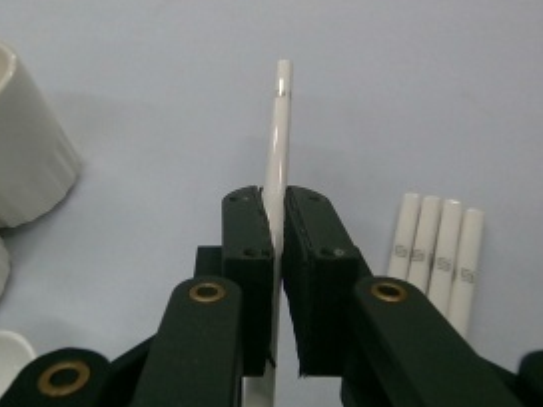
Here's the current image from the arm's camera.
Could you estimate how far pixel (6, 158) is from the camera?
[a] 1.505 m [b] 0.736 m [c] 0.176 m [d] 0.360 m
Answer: [c] 0.176 m
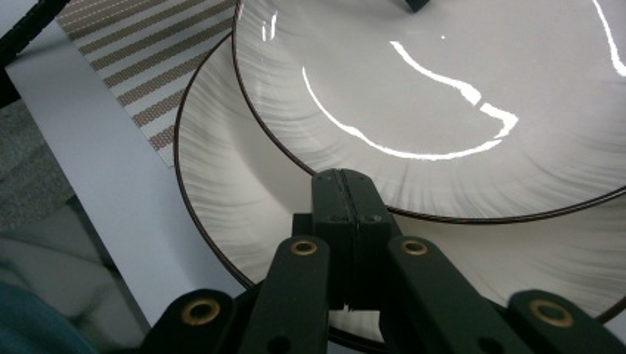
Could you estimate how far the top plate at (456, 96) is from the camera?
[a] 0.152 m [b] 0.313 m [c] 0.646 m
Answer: [a] 0.152 m
